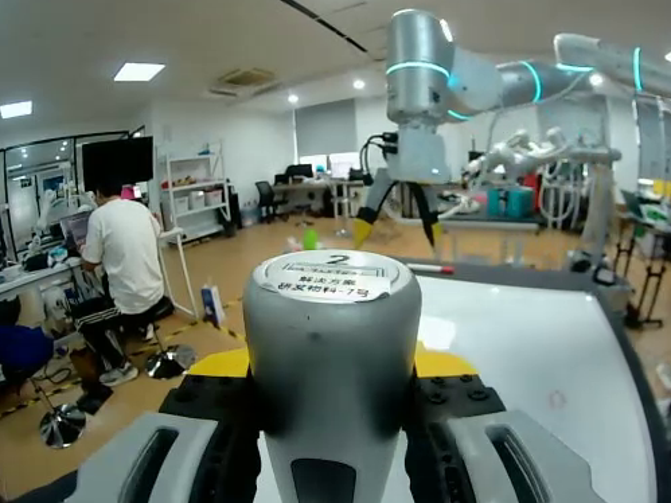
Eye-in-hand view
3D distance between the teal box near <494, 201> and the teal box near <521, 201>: 17.2 cm
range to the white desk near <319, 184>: 541.5 cm
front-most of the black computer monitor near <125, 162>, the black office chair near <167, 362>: the black office chair
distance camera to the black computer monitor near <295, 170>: 582.0 cm
